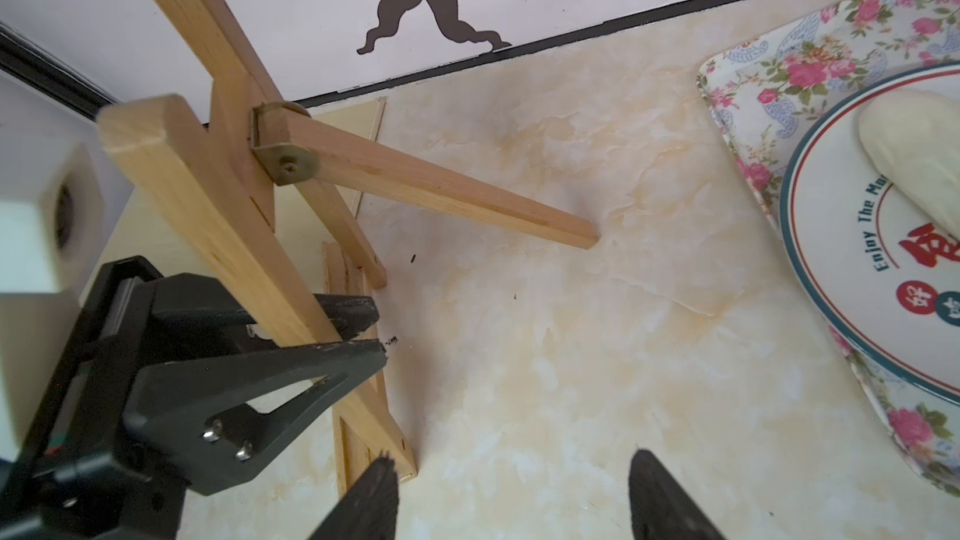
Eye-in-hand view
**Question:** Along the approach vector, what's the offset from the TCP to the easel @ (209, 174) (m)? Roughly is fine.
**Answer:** 0.05 m.

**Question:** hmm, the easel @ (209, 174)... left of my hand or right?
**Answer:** Left.

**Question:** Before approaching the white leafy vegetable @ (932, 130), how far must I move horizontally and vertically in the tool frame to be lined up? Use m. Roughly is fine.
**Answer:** Right: 0.23 m, up: 0.05 m.

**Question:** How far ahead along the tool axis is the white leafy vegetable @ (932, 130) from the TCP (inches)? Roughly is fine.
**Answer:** 6 in.

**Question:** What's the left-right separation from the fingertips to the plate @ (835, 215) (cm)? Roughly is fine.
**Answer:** Right: 20 cm.

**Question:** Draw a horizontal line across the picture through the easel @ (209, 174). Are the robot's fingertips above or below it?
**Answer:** Below.

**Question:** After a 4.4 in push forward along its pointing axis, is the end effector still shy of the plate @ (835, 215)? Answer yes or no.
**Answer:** Yes.

